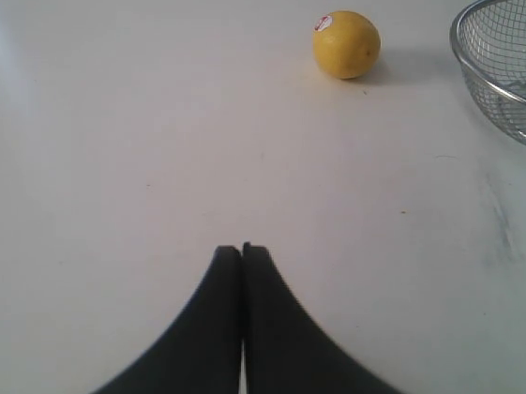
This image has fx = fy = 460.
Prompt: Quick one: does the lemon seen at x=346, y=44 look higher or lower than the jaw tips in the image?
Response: The lemon seen at x=346, y=44 is higher in the image.

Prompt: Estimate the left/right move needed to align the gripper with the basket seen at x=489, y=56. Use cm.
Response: 21.6 centimetres to the right, more or less.

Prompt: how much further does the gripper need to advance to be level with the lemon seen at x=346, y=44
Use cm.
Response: 28.9 centimetres forward.

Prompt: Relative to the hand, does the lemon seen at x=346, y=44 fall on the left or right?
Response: Right, that's it.

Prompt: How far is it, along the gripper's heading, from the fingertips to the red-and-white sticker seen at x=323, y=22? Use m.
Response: 0.313 metres.

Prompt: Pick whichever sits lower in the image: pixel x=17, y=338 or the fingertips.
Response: Pixel x=17, y=338 is lower in the image.

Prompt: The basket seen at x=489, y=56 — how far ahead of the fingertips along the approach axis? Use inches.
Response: I'd say 11.9 inches.

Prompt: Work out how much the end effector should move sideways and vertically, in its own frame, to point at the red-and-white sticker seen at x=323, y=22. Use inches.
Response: Move 2.9 inches to the right and 1.6 inches up.

